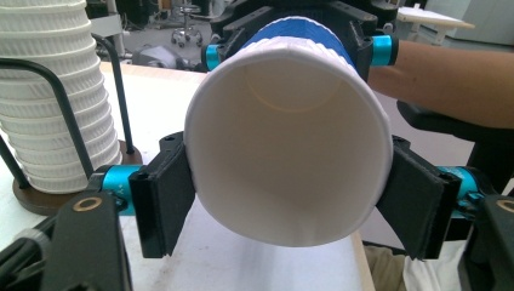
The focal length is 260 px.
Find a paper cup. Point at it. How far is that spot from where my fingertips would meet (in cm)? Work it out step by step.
Where the fingertips would meet: pixel (281, 159), depth ≈ 11.2 cm
Paper cup: pixel (309, 175), depth ≈ 11.5 cm
Forward = object depth - fingertip depth = 11.5 - 11.2 = 0.3 cm
Right of the fingertips ≈ 1.3 cm
Down from the fingertips ≈ 0.7 cm
Distance = sqrt(forward^2 + right^2 + down^2) = sqrt(0.3^2 + 1.3^2 + 0.7^2) = 1.5 cm
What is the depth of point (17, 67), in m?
0.162
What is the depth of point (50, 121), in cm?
19.1
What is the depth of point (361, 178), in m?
0.093
